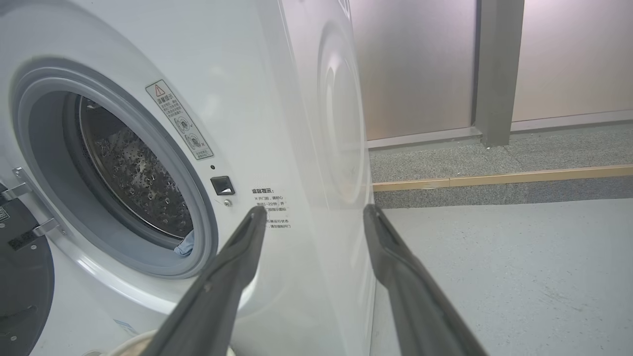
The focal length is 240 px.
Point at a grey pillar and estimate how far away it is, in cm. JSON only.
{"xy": [500, 13], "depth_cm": 79.2}
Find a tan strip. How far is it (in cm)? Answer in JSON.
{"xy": [462, 182], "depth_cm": 84.7}
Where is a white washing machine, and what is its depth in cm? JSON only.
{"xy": [168, 94], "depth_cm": 23.1}
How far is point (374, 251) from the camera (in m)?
0.09
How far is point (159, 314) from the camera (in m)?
0.45
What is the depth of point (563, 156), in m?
0.81
